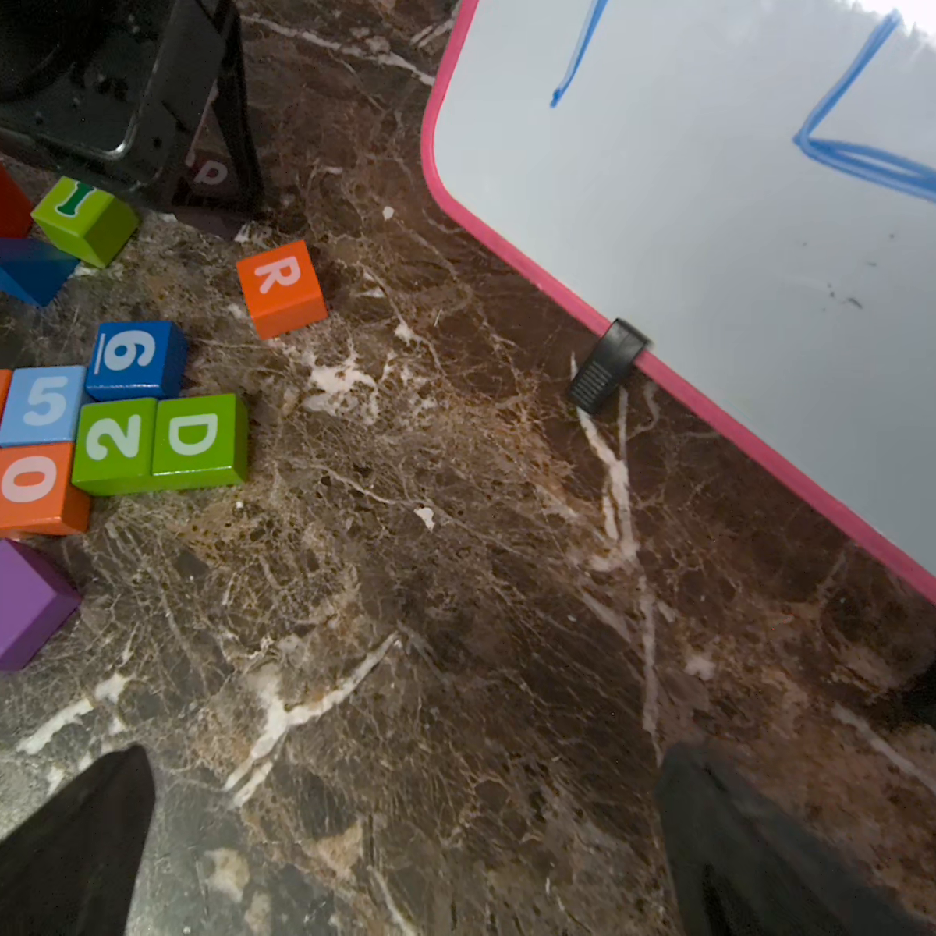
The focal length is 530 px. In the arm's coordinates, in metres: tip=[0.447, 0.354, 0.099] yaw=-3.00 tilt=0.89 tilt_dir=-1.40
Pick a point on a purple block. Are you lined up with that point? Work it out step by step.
Purple block: at (15, 599)
Going straight down, the gripper lands at: (404, 760)
Offset right in the image ≈ -0.130 m
Offset up in the image ≈ 0.044 m
Image right, in the arm's axes = (cos(yaw), sin(yaw)) = (cos(-3.00), sin(-3.00)) = (-0.990, -0.141)
Image up, in the arm's axes = (-sin(yaw), cos(yaw)) = (0.141, -0.990)
Move = offset right × image right + offset up × image up = -0.130 × (-0.990, -0.141) + 0.044 × (0.141, -0.990) = (0.135, -0.025) m
Target = tip + move = (0.447, 0.354) + (0.135, -0.025) = (0.582, 0.329) m
Length of the move = √(0.135² + (-0.025)²) = 0.137 m
Lined up (within 0.02 m)? 0.137 ≥ 0.02, so no
